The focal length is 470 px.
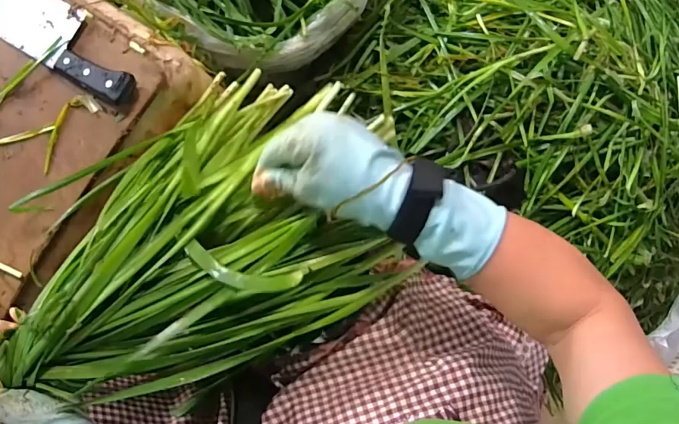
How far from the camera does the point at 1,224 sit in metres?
0.38

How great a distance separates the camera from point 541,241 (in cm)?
31.3

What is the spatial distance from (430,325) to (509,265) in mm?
140

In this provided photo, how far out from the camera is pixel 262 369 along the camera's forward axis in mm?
471

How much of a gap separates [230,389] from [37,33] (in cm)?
45.4

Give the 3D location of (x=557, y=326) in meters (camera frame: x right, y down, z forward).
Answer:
(0.164, 0.087, 0.314)

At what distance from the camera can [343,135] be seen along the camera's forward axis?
0.32 meters

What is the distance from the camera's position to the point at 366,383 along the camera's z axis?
0.40 meters

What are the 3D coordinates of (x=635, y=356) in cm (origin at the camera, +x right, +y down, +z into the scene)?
(19.5, 9.6, 24.8)

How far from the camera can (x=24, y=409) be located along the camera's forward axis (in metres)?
0.28

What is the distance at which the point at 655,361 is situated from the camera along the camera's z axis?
244 millimetres

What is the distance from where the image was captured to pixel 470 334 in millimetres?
442

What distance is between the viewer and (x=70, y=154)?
393 mm

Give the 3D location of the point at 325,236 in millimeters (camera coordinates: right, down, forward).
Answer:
(-11, 20, 386)
